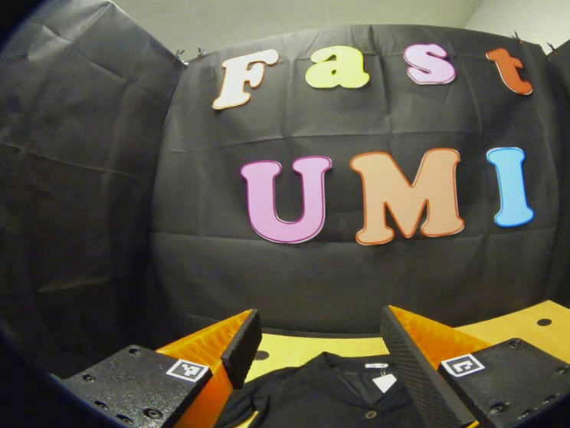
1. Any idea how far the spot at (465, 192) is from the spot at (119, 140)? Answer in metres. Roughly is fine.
approx 1.12 m
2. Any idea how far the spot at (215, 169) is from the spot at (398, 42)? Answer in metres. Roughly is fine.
approx 0.90 m
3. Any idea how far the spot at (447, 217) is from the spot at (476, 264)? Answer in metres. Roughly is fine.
approx 0.18 m
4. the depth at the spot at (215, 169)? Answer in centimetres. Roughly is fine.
83 cm or so.
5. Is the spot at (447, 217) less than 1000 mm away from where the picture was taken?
Yes
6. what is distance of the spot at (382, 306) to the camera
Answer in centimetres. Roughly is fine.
62 cm or so.
